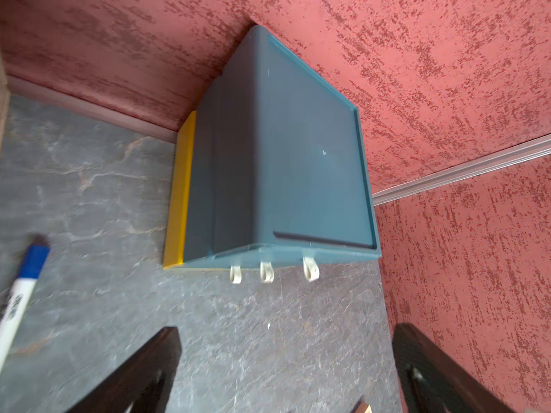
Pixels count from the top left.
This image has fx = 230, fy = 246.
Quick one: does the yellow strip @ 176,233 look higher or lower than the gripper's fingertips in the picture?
Higher.
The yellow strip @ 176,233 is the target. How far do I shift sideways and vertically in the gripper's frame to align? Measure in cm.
13.8 cm left, then 7.2 cm down.
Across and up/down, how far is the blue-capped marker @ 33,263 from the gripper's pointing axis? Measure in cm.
25.2 cm left, then 6.5 cm down.
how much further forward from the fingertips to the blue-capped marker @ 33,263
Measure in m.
0.119 m.
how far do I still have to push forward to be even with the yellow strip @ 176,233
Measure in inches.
7.1 in.
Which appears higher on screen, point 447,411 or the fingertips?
The fingertips.
